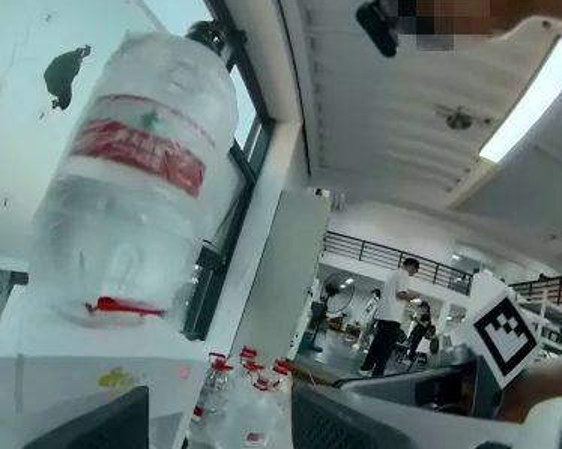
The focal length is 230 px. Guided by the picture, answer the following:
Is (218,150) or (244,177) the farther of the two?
(244,177)

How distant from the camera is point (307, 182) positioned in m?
3.27

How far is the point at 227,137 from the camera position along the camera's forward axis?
0.39 m

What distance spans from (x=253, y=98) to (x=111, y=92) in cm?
193.8

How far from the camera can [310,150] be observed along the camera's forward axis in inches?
112.70

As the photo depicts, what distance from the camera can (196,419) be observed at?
2.786 ft

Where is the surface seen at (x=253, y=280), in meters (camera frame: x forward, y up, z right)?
(1.783, -0.443, -0.214)

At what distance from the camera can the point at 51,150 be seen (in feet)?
1.70

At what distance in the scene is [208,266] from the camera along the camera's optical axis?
5.523 ft

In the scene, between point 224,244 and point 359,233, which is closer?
point 224,244

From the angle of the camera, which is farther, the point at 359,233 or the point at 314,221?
the point at 359,233

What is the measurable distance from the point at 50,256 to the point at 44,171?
627mm

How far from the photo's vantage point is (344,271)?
317.33 inches

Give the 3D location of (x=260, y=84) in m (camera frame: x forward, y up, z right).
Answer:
(1.894, 1.199, -0.121)

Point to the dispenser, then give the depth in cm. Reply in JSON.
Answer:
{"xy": [74, 365], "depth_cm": 13.4}

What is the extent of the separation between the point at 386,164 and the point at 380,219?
18.770 ft

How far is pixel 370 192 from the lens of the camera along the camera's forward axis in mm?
3172

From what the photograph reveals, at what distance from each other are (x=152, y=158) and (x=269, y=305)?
63.69 inches
